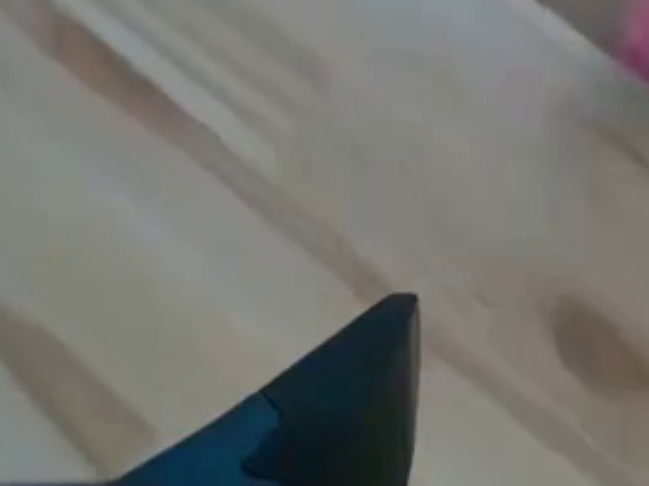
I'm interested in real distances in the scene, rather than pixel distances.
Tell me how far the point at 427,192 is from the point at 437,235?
0.01m

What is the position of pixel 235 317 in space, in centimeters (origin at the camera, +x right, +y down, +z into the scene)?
(-2.5, 2.2, 24.4)

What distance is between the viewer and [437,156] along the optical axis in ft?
0.69

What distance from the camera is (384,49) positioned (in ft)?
0.69

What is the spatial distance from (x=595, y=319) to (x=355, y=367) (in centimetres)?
13.4

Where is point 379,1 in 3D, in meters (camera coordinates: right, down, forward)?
(0.015, -0.066, 0.210)

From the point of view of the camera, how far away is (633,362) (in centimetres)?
19.5

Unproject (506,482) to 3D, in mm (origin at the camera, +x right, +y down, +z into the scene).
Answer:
(51, 67, 216)

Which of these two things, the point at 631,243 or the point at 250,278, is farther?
the point at 250,278

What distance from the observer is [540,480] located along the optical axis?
0.21m

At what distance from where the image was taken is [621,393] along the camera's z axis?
19.8cm

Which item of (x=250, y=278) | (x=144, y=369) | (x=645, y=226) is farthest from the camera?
(x=144, y=369)

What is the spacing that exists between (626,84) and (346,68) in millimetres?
77

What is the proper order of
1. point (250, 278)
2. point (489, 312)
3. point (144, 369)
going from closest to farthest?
point (489, 312) → point (250, 278) → point (144, 369)

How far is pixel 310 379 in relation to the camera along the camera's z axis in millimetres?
80

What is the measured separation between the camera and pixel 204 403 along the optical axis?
0.25 m

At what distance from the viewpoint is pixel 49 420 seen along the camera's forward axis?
0.28 meters

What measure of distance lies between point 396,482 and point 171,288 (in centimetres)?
17.1

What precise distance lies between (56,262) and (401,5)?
140 millimetres

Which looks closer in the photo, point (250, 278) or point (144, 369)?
point (250, 278)

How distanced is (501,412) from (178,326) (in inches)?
4.07

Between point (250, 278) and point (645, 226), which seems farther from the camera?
point (250, 278)

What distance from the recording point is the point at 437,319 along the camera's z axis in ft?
0.71
